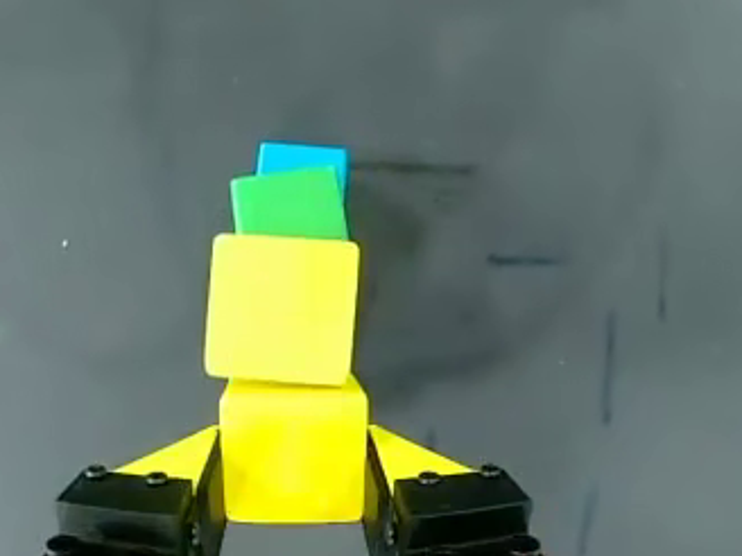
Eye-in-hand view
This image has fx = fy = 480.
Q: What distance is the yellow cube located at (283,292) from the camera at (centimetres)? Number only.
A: 9.7
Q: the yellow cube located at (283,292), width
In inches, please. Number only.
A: 1.2
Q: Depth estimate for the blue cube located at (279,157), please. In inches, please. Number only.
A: 6.3
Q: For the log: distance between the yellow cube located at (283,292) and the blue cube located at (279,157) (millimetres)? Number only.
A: 76
